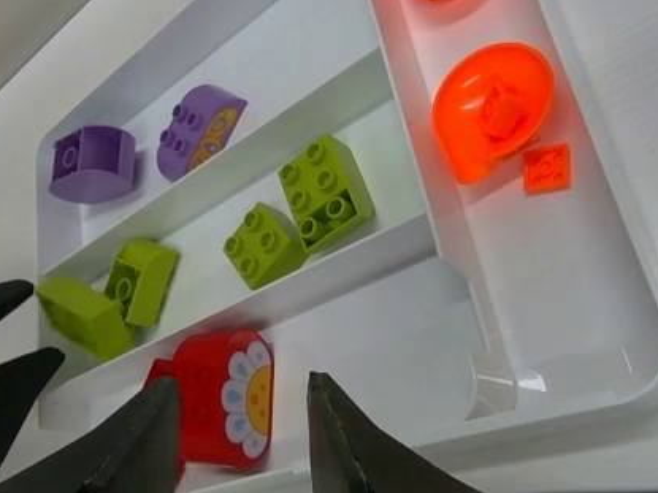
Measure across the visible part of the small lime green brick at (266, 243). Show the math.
True size ≈ 3.3 cm
Endpoints: (235, 265), (292, 225)
Size in the image = √((292 - 235)² + (265 - 225)²) = 70 px
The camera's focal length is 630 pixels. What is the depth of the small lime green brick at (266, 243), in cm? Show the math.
Distance from the camera = focal length · true size / size in the image = 630 · 3.3 / 70 = 29.7 cm
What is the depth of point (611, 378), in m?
0.211
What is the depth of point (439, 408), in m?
0.246
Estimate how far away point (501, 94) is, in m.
0.237
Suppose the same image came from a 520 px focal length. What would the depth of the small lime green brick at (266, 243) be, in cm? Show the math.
Distance from the camera = focal length · true size / size in the image = 520 · 3.3 / 70 = 24.5 cm
